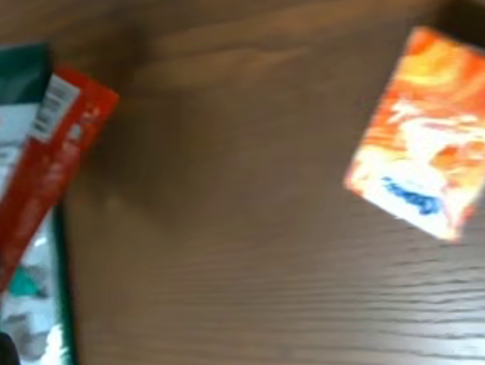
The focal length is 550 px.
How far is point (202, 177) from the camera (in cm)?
31.5
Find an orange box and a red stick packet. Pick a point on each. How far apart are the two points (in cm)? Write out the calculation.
Orange box: at (460, 97), depth ~ 20.8 cm
Red stick packet: at (80, 101), depth ~ 27.6 cm
Difference in the image plane ~ 17.0 cm
Depth difference = 27.6 - 20.8 = 6.8 cm
Straight-line distance = sqrt(difference in the image plane**2 + depth difference**2) = sqrt(17.0**2 + 6.8**2) = 18.3 cm
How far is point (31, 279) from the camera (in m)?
0.383
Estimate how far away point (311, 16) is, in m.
0.267
